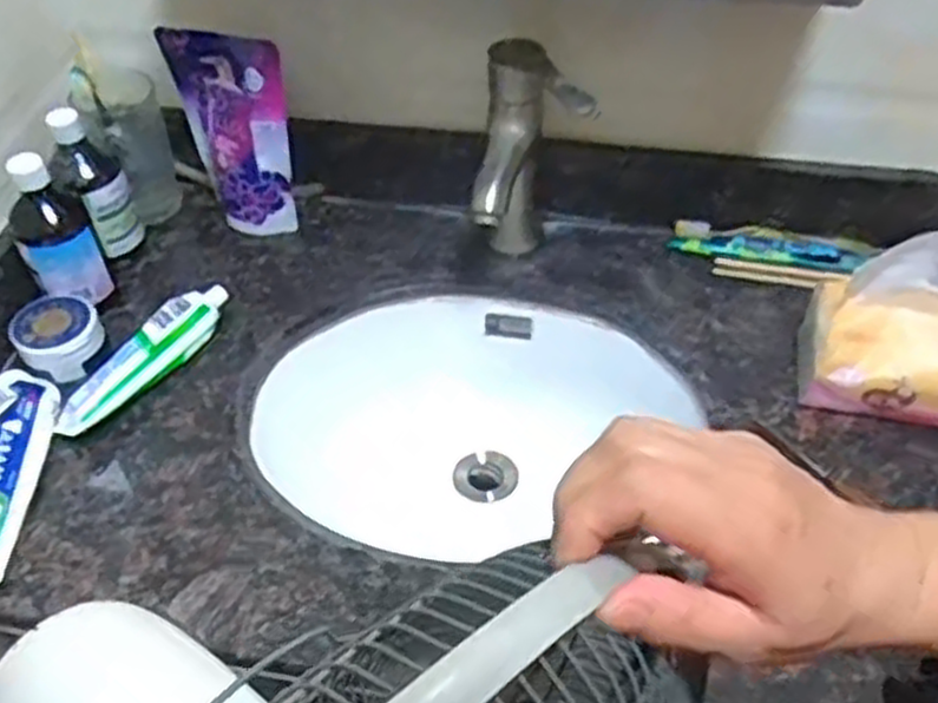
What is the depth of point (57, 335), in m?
0.750
